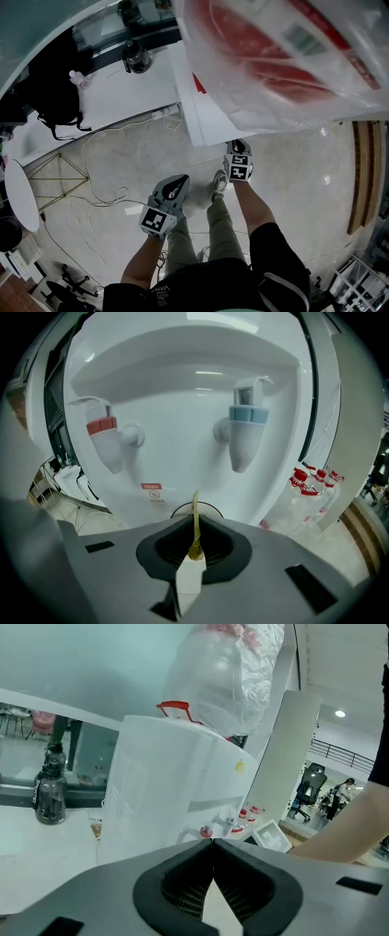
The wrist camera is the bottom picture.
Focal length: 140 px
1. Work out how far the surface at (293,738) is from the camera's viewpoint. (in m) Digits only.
1.294
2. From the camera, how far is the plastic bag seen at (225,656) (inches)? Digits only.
8.4
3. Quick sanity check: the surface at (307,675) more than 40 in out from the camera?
Yes
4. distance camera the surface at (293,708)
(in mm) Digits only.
1286
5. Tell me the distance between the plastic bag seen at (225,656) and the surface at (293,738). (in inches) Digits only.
60.1
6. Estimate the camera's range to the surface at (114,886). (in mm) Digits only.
52
